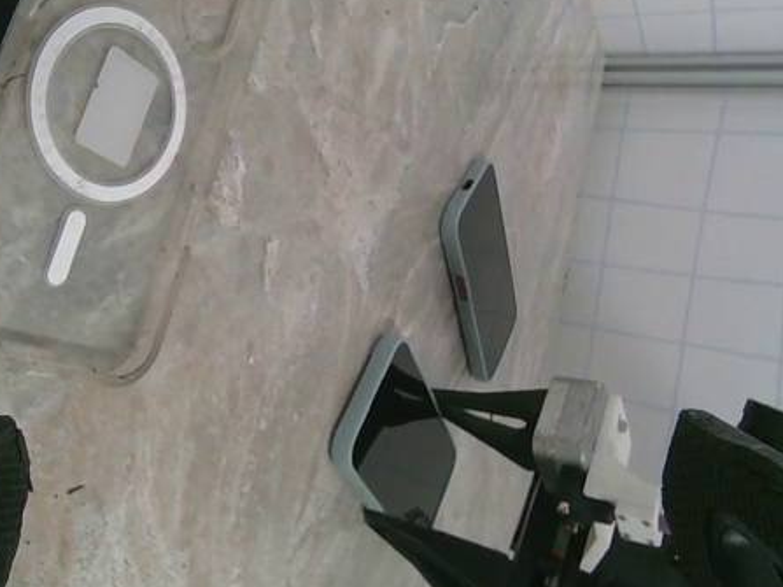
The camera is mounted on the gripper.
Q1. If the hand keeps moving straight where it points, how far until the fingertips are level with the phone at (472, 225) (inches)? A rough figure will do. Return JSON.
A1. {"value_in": 12}

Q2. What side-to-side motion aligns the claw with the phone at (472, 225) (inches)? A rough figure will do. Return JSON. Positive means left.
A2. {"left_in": -3}

